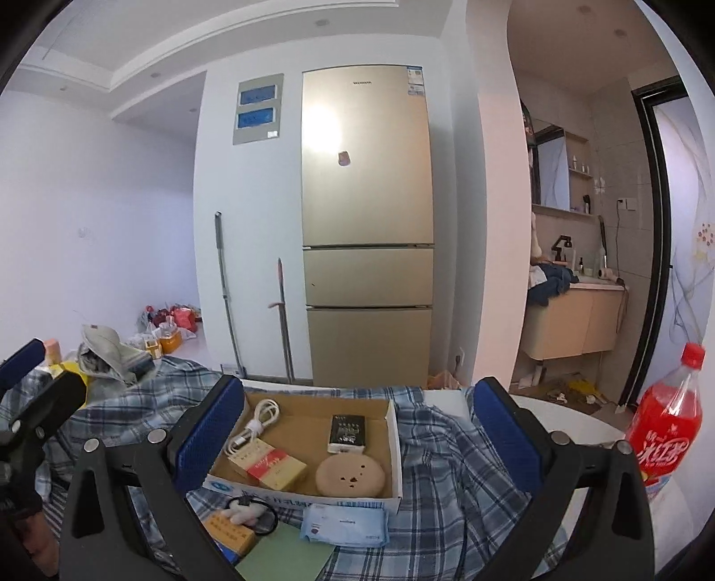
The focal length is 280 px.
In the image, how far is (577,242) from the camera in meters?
1.397

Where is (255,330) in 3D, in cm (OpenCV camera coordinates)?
(-67.0, 21.0, 173.6)

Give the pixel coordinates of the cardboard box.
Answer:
[393,452]

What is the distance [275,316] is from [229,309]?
13.18 inches

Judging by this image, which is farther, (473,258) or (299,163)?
(299,163)

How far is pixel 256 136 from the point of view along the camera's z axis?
4.690ft

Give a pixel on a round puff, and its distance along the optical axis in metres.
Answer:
(351, 476), 0.271 metres

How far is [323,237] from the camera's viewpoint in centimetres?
105.7

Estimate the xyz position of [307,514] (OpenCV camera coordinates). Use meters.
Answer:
(-0.047, 0.203, 0.196)

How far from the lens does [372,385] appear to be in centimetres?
119.0

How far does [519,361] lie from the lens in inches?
62.10

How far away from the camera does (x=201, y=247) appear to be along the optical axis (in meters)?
1.622

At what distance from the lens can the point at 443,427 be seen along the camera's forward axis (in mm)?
328

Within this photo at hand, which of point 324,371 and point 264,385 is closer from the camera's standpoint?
point 264,385

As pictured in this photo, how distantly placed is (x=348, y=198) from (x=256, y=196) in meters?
0.811

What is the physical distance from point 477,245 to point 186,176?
3.467 metres

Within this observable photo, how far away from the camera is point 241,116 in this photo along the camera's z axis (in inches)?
54.84

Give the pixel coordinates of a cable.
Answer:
(255, 425)

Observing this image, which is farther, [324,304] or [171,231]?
[171,231]

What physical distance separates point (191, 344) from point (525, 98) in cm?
354.9
